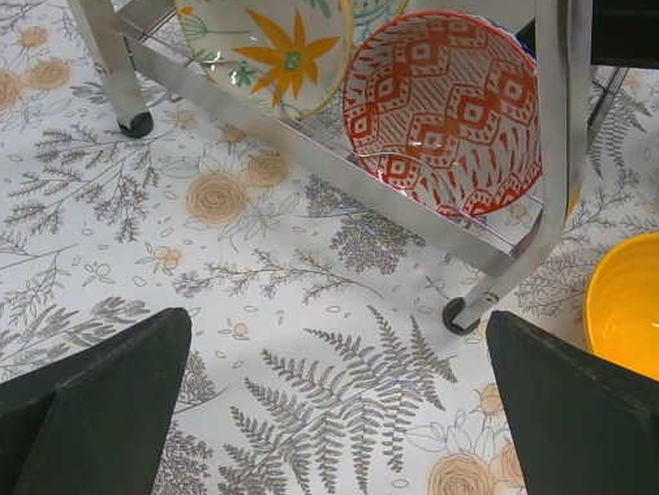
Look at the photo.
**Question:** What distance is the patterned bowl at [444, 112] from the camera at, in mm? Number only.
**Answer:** 296

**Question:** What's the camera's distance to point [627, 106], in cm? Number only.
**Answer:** 41.5

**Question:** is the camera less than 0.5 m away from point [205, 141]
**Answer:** Yes

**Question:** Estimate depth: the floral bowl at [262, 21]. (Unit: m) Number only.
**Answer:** 0.337

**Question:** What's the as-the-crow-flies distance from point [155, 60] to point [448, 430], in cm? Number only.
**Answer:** 28.0

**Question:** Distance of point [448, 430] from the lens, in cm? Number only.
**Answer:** 29.8

